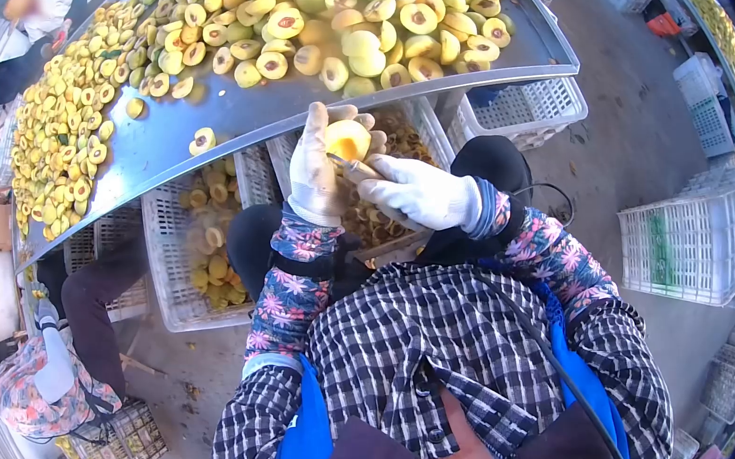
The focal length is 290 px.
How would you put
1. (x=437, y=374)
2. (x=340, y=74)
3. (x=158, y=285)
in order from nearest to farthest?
1. (x=437, y=374)
2. (x=340, y=74)
3. (x=158, y=285)

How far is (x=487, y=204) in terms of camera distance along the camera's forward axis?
274 millimetres

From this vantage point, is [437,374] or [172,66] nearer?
[437,374]

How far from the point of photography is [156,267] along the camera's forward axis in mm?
623

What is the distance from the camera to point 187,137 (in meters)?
0.49

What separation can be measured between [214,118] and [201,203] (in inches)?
15.78

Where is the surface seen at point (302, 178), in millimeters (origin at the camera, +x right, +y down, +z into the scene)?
(-67, -53, 290)

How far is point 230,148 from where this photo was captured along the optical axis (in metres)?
0.43

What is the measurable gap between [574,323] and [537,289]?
61mm

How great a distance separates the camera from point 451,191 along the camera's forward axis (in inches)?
10.71

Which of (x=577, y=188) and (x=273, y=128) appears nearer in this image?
(x=273, y=128)

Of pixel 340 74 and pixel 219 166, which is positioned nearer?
pixel 340 74

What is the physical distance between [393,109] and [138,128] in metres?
0.69

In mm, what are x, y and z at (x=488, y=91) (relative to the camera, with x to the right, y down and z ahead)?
(353, -392, 713)

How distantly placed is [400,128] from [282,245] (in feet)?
1.71

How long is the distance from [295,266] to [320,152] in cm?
13.1

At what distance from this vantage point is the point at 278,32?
40.6cm

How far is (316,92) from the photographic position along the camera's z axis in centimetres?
46.3

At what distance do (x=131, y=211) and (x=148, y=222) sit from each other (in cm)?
42.2

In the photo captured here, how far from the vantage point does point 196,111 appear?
494 millimetres

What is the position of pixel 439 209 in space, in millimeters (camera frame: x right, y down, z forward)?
(69, -19, 273)

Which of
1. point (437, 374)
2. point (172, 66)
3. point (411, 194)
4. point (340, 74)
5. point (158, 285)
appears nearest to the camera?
point (437, 374)

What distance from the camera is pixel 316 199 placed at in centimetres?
29.7
